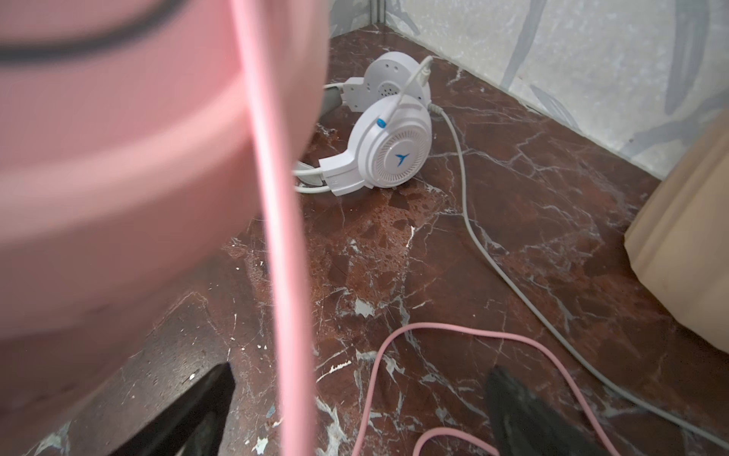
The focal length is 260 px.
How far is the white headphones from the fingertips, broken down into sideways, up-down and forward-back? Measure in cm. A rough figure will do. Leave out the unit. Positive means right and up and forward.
+3, +3, +21
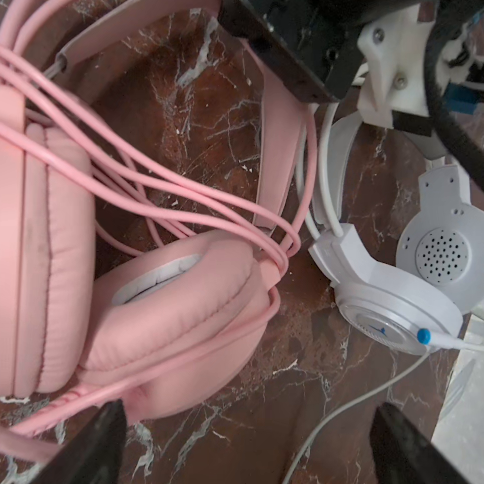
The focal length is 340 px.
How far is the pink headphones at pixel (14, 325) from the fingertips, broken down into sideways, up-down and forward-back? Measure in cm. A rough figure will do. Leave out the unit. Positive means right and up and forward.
-7, +2, +2
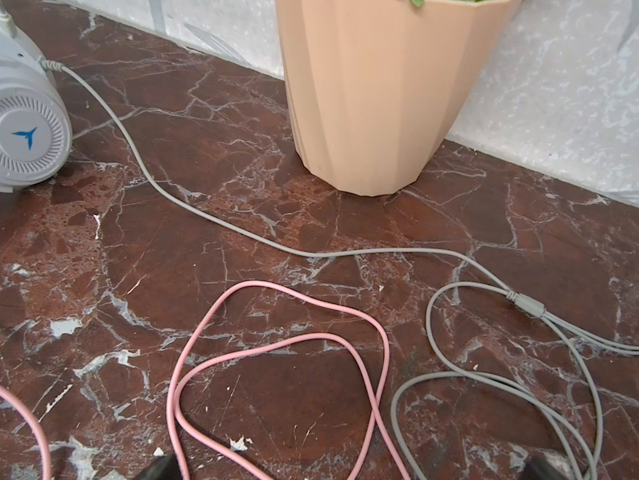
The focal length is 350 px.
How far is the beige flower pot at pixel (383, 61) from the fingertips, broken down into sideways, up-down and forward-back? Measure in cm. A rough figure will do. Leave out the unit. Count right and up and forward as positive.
+3, +10, +21
